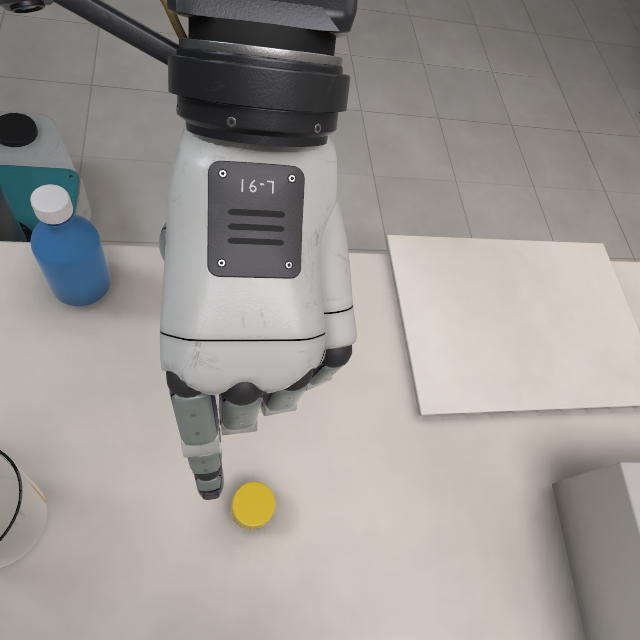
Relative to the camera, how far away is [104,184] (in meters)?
1.522

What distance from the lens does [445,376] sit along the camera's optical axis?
0.550 metres

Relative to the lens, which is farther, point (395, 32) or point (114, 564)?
point (395, 32)

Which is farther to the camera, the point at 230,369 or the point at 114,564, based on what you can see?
the point at 114,564

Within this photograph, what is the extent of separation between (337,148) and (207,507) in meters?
1.524

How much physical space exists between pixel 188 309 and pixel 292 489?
32.6 centimetres

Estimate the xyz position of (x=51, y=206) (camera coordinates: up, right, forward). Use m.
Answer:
(0.088, -0.208, 0.409)

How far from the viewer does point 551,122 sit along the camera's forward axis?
2.080 meters

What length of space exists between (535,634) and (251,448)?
29.6cm

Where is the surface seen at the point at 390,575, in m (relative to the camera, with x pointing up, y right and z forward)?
(-0.222, 0.061, 0.458)

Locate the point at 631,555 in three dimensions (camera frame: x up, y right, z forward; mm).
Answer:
(-189, 249, 422)

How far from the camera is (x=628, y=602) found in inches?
16.60

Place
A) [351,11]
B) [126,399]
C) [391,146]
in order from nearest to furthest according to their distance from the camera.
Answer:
[351,11] → [126,399] → [391,146]

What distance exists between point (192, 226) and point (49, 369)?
0.363 meters

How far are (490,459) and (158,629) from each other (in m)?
0.333

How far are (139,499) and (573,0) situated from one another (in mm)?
3046

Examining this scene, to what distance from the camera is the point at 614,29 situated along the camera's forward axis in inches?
98.85

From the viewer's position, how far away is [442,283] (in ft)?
1.987

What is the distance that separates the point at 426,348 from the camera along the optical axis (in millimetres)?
561

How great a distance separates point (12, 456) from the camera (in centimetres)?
44.1

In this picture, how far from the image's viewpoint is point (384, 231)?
165.2 centimetres

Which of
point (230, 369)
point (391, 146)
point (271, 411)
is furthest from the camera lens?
point (391, 146)
